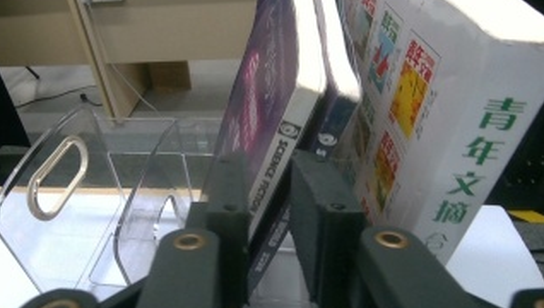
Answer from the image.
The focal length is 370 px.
Work out which of the thick white book at (x=454, y=79) and the spot at (x=267, y=194) is closer to the camera. If something is missing from the image, reply "skip".
The thick white book at (x=454, y=79).
Is the spot at (x=50, y=93) at less than 100 inches from the camera? (yes/no)
Yes.
Give a pixel on a blue book, and its distance along the optical axis in inches. If something is missing from the image, reply "skip".
(x=336, y=96), 4 inches
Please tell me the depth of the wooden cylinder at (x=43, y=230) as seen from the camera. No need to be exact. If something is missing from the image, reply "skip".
skip
How far into the scene is the spot at (x=375, y=4), counting from the camera? No need to be exact.
6 inches.
